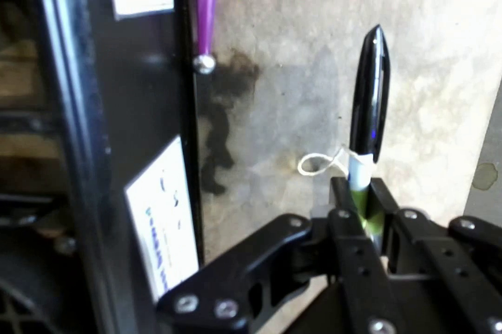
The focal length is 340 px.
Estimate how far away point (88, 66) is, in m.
0.09
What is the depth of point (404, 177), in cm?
21.2
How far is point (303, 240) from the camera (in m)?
0.12
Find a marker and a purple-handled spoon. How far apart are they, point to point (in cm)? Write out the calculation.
Marker: at (370, 95), depth ≈ 15.0 cm
Purple-handled spoon: at (203, 63), depth ≈ 17.7 cm
Difference in the image plane ≈ 8.4 cm
Depth difference = 17.7 − 15.0 = 2.7 cm
Total distance = √(difference in the image plane² + depth difference²) = √(8.4² + 2.7²) = 8.8 cm
